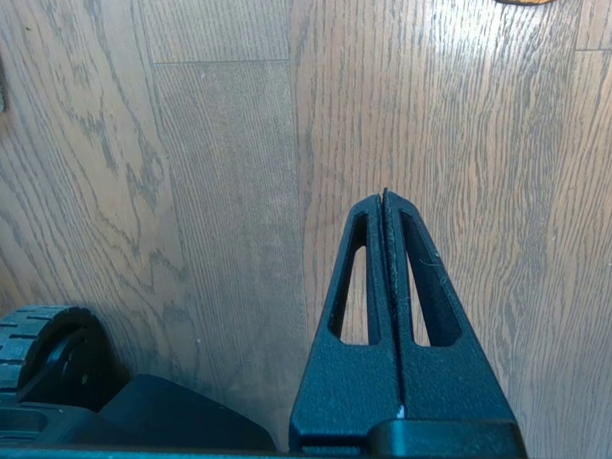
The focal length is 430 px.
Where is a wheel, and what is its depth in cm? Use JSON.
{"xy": [16, 346], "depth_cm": 39.6}
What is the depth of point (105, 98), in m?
0.41
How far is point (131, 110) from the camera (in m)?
0.41
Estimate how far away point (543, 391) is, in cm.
52.2
